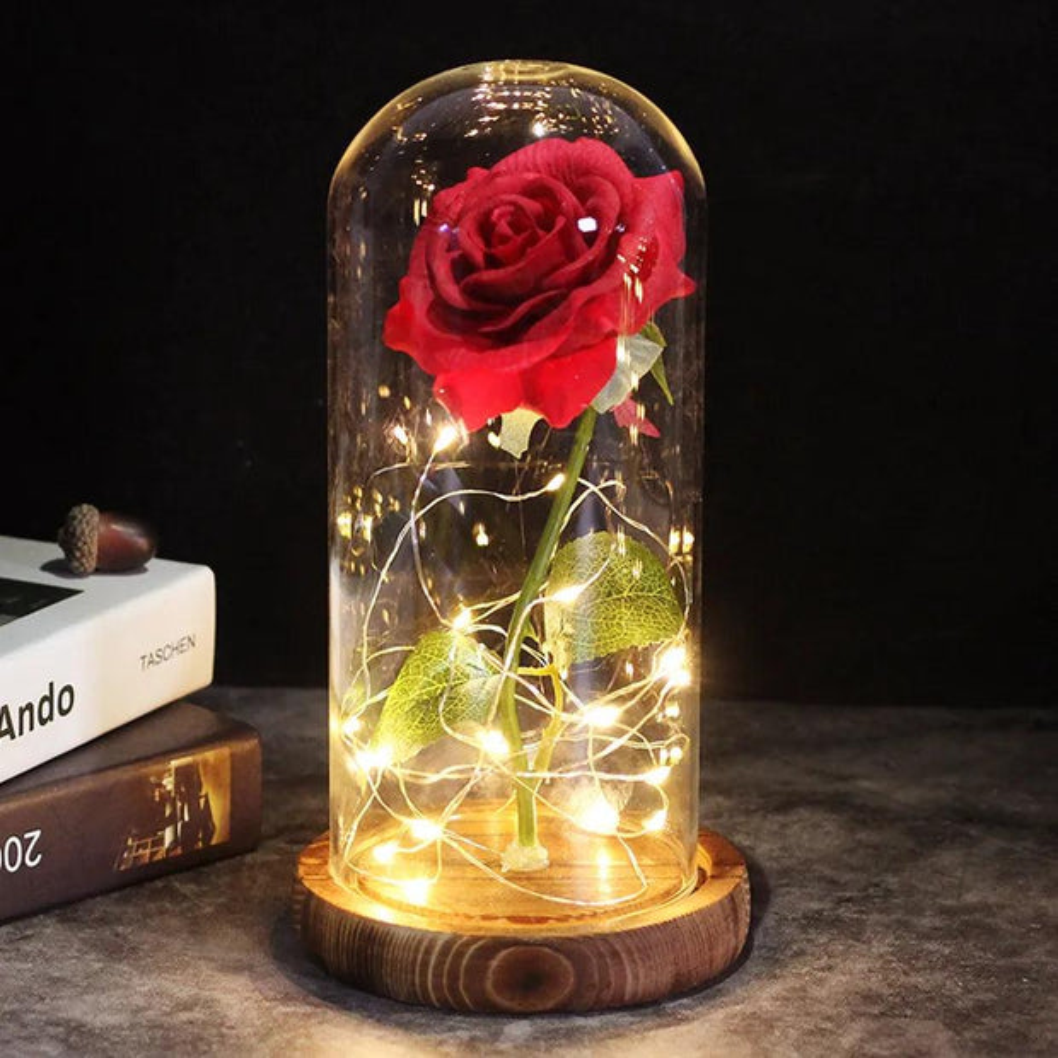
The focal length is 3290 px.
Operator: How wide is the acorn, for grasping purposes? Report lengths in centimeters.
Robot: ~1.7 cm
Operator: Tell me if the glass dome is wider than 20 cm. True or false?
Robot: false
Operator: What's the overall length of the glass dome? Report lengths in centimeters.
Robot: ~21.4 cm
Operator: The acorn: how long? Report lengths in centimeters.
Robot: ~2.7 cm
